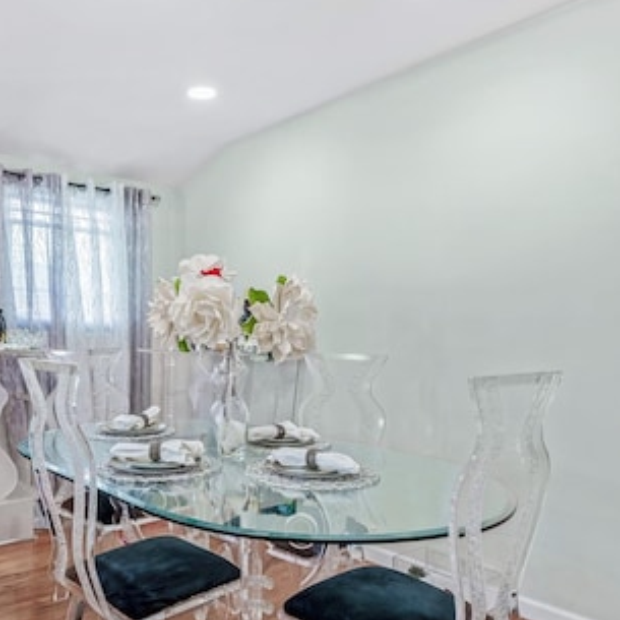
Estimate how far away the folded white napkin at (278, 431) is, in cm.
216.0
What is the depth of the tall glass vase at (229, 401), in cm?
200.4
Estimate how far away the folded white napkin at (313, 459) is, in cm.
170.3
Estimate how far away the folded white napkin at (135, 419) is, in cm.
237.1
